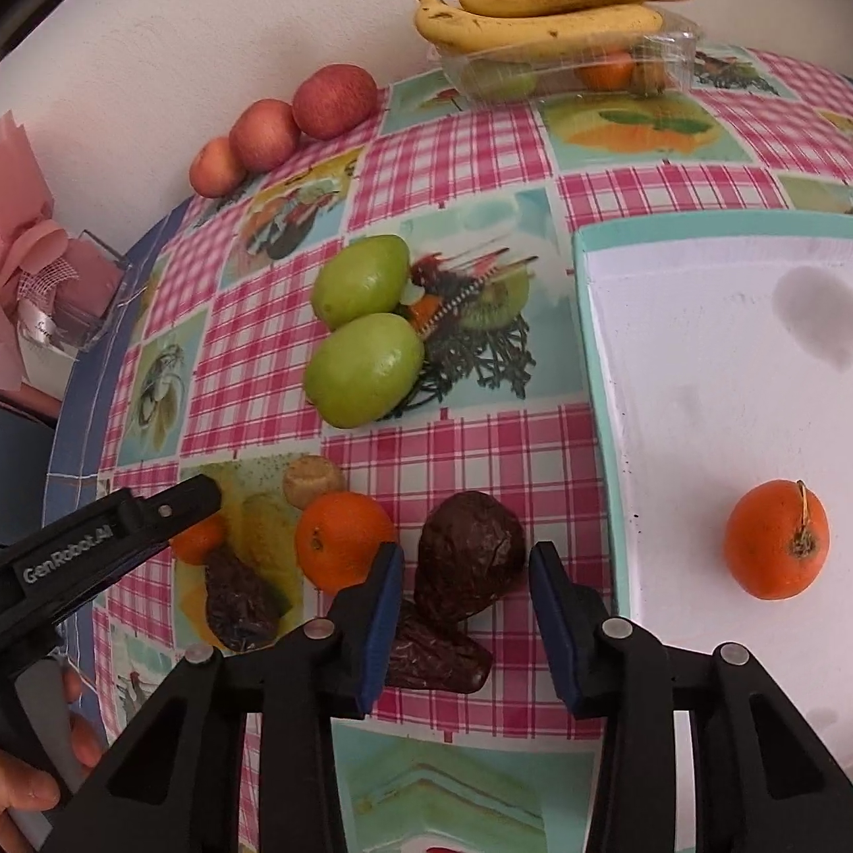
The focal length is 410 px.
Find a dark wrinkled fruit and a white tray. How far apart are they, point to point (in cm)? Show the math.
Dark wrinkled fruit: at (473, 545), depth: about 11.6 cm
White tray: at (755, 346), depth: about 12.2 cm
Gap across the image: about 12.8 cm
Depth gap = 12.2 - 11.6 = 0.6 cm
Total distance = sqrt(gap across the image^2 + depth gap^2) = sqrt(12.8^2 + 0.6^2) = 12.8 cm
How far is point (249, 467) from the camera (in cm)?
19.0
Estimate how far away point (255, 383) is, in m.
0.204
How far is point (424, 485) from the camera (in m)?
0.156
